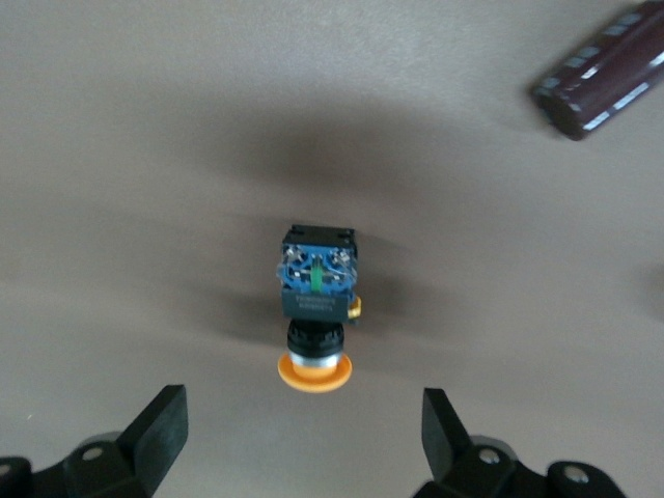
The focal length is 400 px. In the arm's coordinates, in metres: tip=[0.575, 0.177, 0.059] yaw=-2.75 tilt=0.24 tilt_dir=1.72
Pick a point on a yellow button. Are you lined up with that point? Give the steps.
Yellow button: at (315, 311)
Where the gripper would land: (316, 347)
Offset right in the picture ≈ 0.000 m
Offset up in the picture ≈ 0.019 m
Picture right, in the arm's axes = (cos(yaw), sin(yaw)) = (cos(-2.75), sin(-2.75)) = (-0.924, -0.382)
Picture up, in the arm's axes = (-sin(yaw), cos(yaw)) = (0.382, -0.924)
Move = offset right × picture right + offset up × picture up = 0.000 × (-0.924, -0.382) + 0.019 × (0.382, -0.924) = (0.007, -0.018) m
New position = tip + move = (0.575, 0.177) + (0.007, -0.018) = (0.582, 0.159) m
Distance to move = √(0.007² + (-0.018)²) = 0.019 m
Lined up (within 0.02 m)? 0.019 < 0.02, so yes
